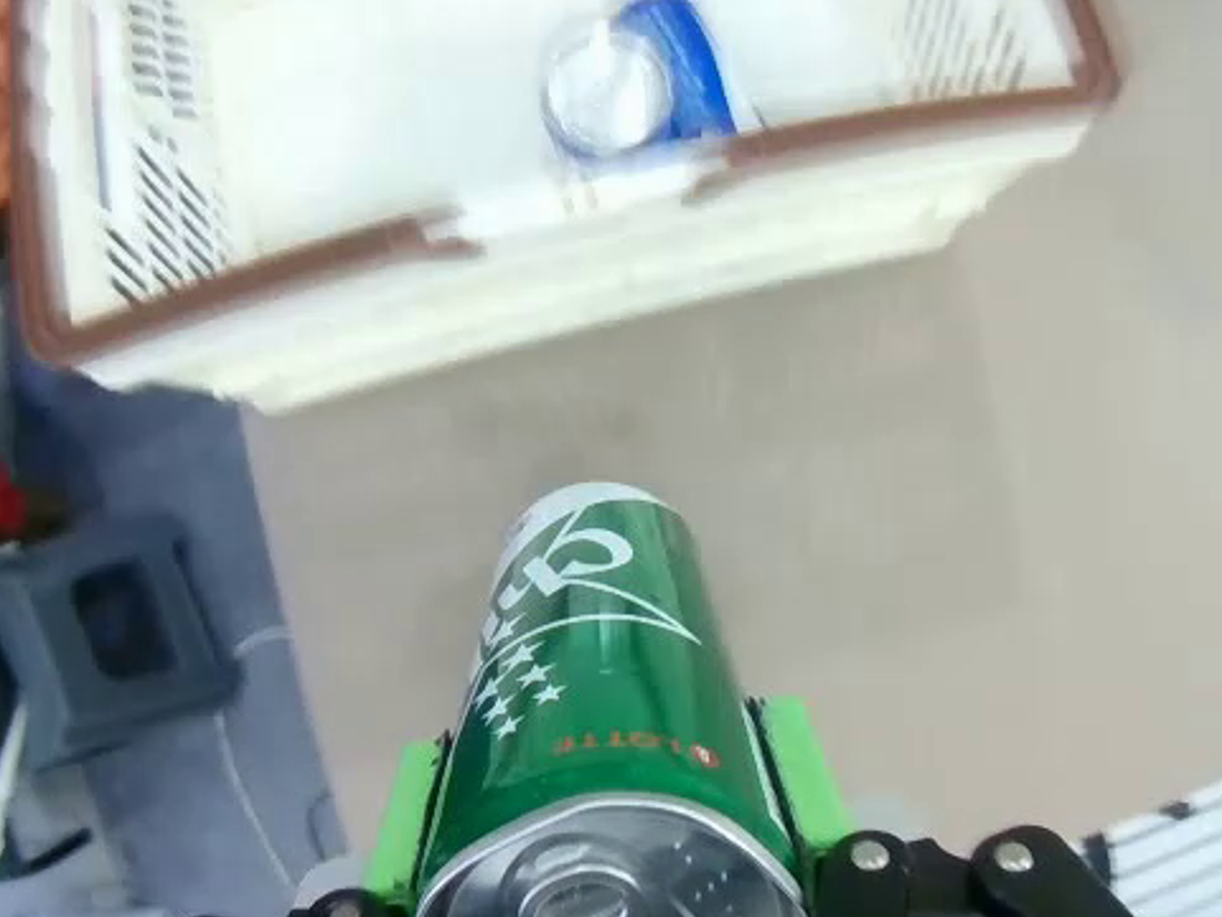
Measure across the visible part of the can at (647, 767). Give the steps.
Real size ≈ 4.6 cm
Edges: (443, 774), (763, 764)
Size in pixels = √((763 − 443)² + (774 − 764)²) = 320 px
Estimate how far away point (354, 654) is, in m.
0.489
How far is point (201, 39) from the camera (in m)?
0.449
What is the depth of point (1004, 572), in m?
0.466
